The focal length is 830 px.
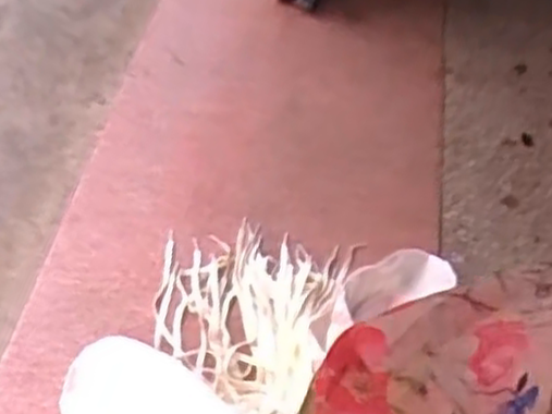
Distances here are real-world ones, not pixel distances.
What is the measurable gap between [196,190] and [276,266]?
16.8 cm

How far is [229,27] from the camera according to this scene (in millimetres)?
1428

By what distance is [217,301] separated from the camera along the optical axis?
3.452ft

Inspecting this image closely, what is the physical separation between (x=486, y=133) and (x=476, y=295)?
1.138 metres

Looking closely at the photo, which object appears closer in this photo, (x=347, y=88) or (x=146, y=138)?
(x=146, y=138)

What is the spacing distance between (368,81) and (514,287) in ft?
3.686

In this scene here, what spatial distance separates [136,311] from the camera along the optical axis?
3.380 feet

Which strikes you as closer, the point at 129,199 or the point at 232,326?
the point at 232,326

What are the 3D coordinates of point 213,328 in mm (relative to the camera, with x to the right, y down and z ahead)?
(-77, 149, 1027)

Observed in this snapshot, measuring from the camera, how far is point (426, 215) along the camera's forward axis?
48.74 inches

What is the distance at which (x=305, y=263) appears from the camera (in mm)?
1116

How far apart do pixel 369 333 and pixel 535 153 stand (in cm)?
117.0

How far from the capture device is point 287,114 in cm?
133.0

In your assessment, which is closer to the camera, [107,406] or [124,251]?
[107,406]

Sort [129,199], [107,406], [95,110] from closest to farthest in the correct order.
[107,406]
[129,199]
[95,110]

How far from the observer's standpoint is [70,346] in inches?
38.32

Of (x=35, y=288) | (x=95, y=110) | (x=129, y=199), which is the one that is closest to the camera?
(x=35, y=288)

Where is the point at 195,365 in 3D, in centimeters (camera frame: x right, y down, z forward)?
(-9.6, 18.7, 98.9)

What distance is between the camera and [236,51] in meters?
1.394

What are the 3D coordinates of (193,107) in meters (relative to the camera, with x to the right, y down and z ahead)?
(-0.131, -0.158, 1.298)

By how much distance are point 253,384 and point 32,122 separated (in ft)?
1.755

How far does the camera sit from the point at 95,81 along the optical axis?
4.285 feet

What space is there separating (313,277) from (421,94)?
0.469 metres
